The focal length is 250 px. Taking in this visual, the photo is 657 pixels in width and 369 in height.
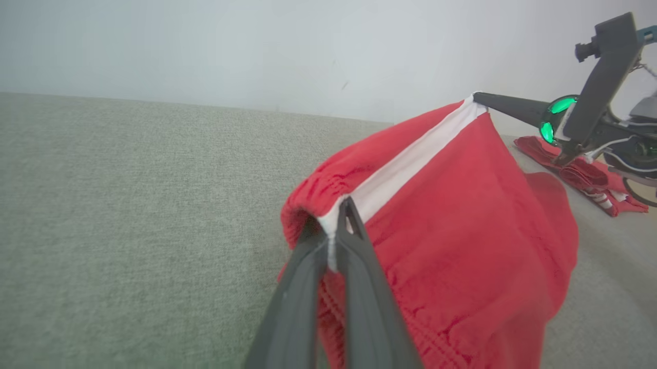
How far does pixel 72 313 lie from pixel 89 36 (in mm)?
387

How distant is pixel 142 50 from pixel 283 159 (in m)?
0.30

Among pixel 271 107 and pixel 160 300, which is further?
pixel 271 107

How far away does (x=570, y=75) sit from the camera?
63.9 centimetres

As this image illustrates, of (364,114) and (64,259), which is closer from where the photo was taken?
(64,259)

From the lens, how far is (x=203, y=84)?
15.19 inches

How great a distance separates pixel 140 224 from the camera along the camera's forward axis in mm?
133

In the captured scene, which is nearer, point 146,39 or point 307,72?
point 146,39

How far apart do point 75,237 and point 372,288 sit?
14.8 cm

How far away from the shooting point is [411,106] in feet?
1.79

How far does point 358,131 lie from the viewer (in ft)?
1.02

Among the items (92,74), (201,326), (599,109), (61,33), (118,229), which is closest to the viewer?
(201,326)

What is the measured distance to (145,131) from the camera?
0.636 feet

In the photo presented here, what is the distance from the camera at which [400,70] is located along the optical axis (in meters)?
0.48

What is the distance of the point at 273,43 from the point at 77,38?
256 millimetres

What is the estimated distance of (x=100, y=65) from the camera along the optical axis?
12.75 inches

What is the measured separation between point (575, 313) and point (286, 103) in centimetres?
46.0

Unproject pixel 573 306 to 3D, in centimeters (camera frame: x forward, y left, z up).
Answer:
(18.3, -19.0, -8.7)

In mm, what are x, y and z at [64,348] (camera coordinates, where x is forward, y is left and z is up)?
(88, 102, -59)

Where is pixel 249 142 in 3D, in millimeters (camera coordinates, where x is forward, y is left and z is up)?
(220, 71, 47)

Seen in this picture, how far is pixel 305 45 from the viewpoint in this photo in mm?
396

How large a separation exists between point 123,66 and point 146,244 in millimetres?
353

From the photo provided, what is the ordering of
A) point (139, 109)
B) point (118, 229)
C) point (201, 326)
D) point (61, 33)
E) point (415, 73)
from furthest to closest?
point (415, 73), point (61, 33), point (139, 109), point (118, 229), point (201, 326)
